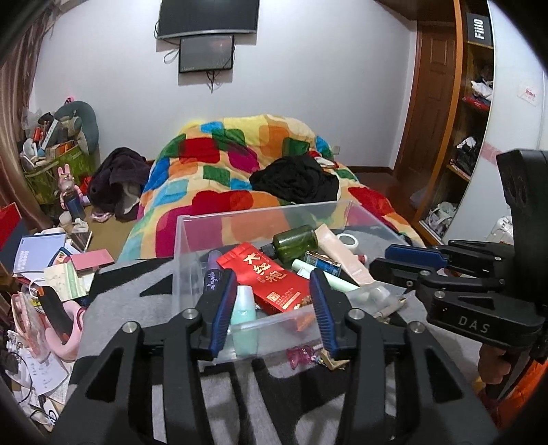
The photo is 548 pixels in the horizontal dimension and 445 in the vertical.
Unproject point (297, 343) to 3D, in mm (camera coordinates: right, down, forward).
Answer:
(22, 119, 178)

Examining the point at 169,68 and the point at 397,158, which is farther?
the point at 397,158

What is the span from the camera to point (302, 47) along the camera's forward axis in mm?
1277

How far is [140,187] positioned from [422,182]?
2.381 metres

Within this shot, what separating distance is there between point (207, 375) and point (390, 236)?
0.870 ft

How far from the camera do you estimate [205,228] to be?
0.840 ft

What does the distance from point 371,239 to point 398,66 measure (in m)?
2.399

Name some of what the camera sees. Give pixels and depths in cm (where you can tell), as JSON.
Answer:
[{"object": "mint bottle", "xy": [244, 310], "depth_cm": 19.4}, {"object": "bed", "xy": [223, 164], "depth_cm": 74.6}, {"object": "grey mat", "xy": [130, 301], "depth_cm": 19.8}, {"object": "clear bin", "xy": [192, 240]}]

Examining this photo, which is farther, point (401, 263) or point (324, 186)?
point (324, 186)

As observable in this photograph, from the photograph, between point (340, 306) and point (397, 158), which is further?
point (397, 158)

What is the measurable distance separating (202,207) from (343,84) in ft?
5.960

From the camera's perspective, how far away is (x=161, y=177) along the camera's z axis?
2.192ft

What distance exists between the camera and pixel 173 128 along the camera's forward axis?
56.18 inches

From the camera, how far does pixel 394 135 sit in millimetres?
2064

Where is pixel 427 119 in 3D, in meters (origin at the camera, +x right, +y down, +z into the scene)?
(1.558, -1.035, 1.539)

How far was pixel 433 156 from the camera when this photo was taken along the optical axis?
1.581 metres

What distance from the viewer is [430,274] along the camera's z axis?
0.340 ft

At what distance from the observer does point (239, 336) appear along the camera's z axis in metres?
0.133
